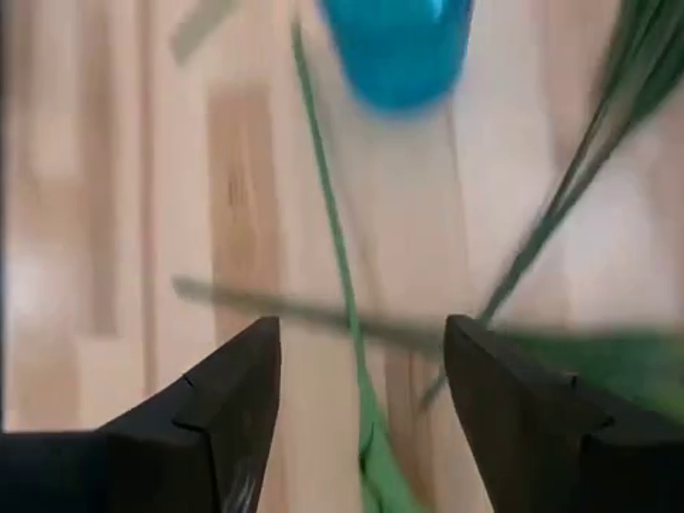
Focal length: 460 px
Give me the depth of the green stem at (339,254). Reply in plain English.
The estimated depth of the green stem at (339,254) from the camera is 0.231 m.
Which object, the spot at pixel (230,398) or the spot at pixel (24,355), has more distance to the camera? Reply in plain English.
Between the spot at pixel (230,398) and the spot at pixel (24,355), the more distant from the lens is the spot at pixel (24,355).
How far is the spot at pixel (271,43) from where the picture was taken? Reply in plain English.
The picture puts the spot at pixel (271,43) at a depth of 0.243 m.
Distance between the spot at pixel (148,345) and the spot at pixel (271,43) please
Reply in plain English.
Going straight from the spot at pixel (148,345) to the spot at pixel (271,43) covers 0.175 m.
